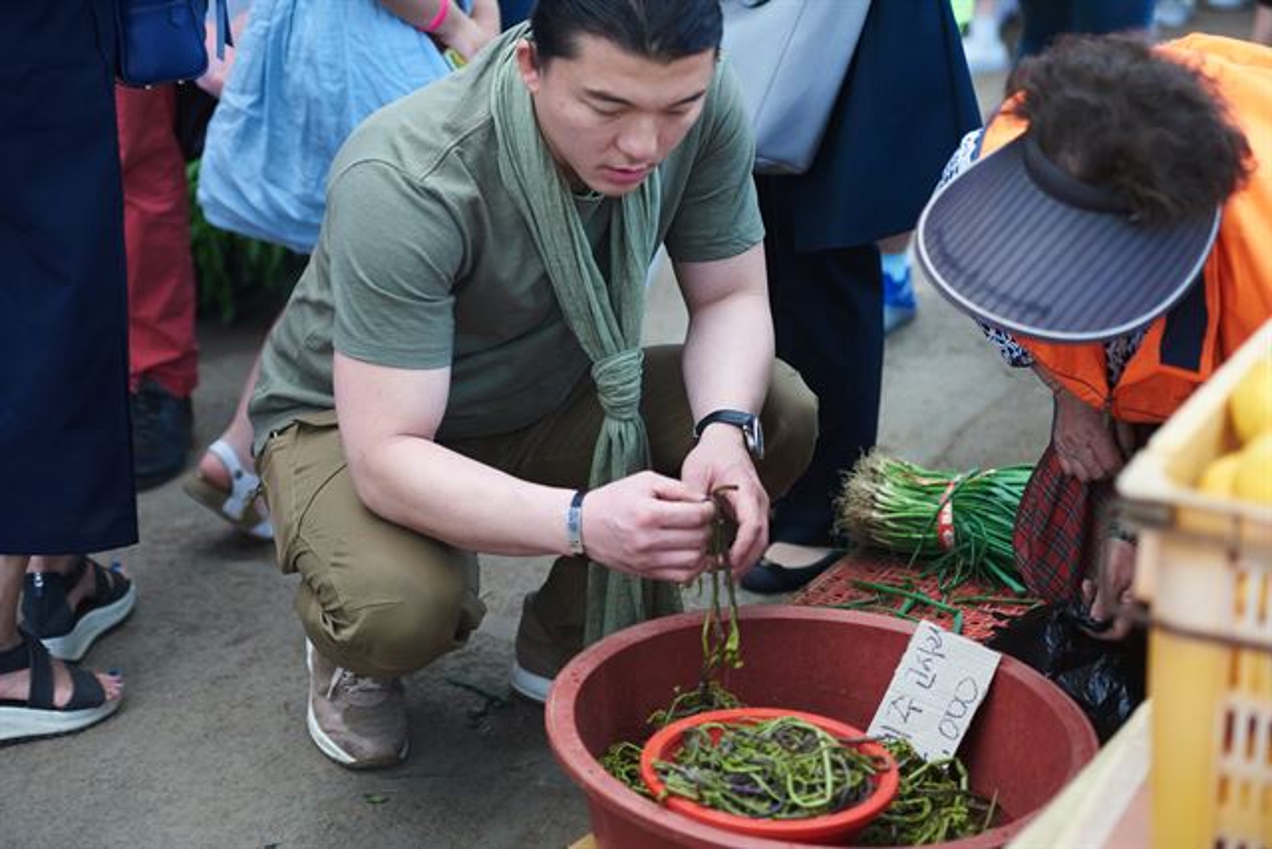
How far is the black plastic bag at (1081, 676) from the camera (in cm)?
229.5
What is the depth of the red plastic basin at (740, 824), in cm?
185.4
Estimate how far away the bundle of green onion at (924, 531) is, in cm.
301.8
